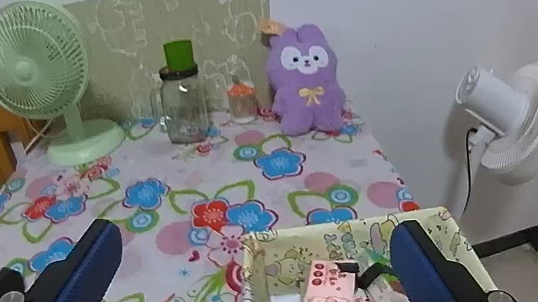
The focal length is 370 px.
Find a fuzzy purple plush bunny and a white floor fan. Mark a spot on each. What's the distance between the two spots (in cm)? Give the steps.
Fuzzy purple plush bunny: pixel (302, 62), depth ≈ 66.5 cm
White floor fan: pixel (525, 115), depth ≈ 61.6 cm
Gap in the image plane ≈ 49.3 cm
Depth gap = 66.5 - 61.6 = 4.9 cm
Distance = √(gap in the image plane² + depth gap²) = √(49.3² + 4.9²) = 49.5 cm
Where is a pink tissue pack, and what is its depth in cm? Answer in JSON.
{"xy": [328, 296], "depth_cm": 26.6}
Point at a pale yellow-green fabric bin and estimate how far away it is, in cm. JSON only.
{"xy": [279, 256], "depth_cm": 31.6}
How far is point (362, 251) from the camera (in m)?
0.32
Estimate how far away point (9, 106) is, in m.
0.54
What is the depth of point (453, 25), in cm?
74.0
